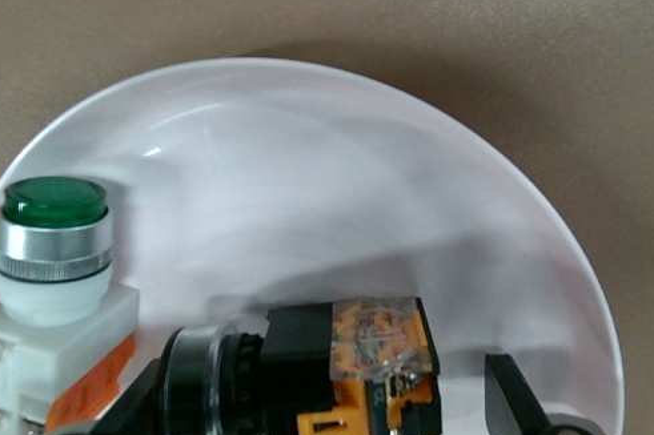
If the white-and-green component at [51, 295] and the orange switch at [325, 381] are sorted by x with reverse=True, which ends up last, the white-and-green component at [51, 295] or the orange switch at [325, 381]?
The white-and-green component.

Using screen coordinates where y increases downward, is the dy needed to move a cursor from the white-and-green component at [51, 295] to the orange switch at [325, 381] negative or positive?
Positive.

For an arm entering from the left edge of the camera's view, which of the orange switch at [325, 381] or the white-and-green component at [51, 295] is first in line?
The white-and-green component.

